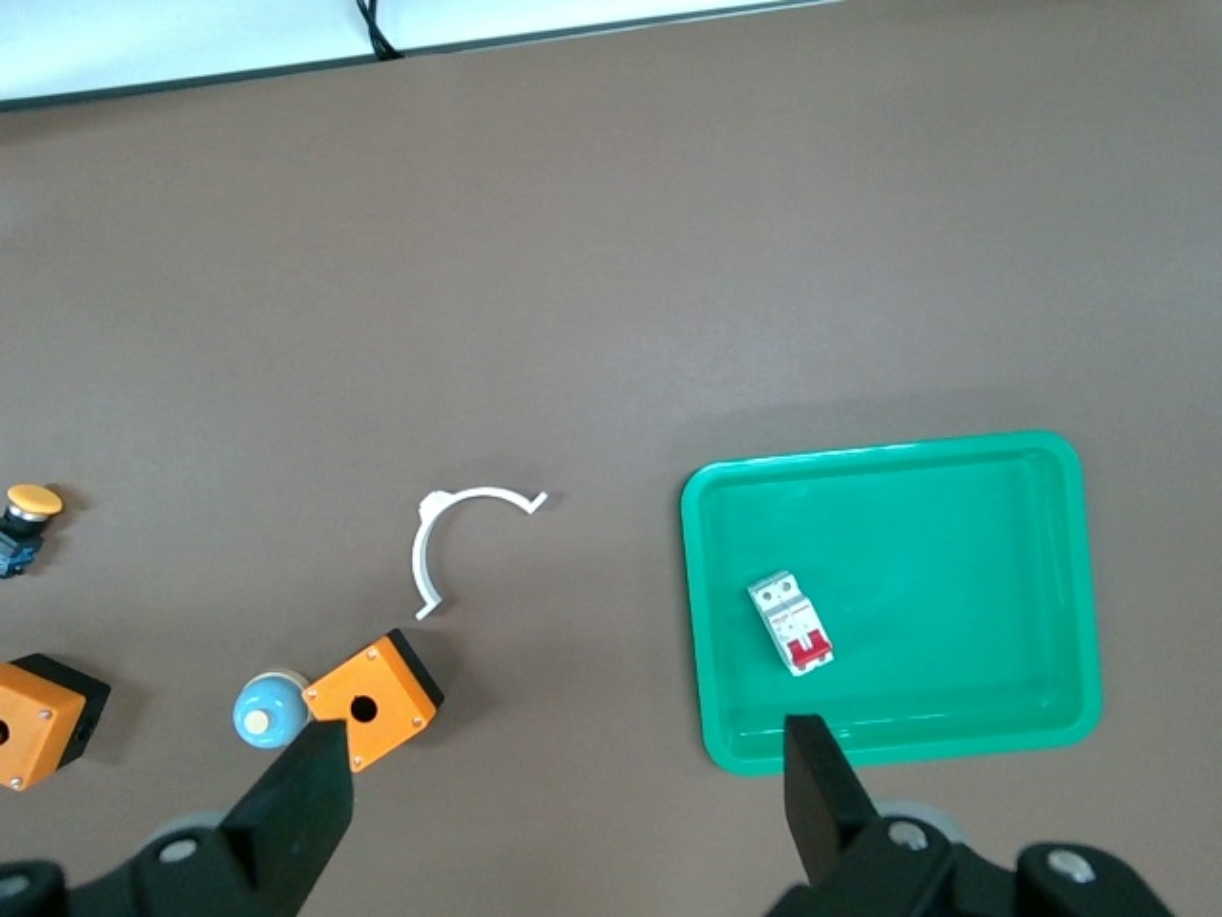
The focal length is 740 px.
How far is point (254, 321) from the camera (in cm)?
64.3
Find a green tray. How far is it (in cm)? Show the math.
Pixel: (940, 558)
Edge pixels: (693, 622), (1091, 584)
Size in pixels = sqrt((1091 - 693)^2 + (622 - 584)^2) = 400 px
Actual size ≈ 33.2 cm
Depth = focal length * actual size / size in pixels = 740 * 33.2 / 400 = 61.4 cm
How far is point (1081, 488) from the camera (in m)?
0.607
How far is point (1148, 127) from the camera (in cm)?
62.3
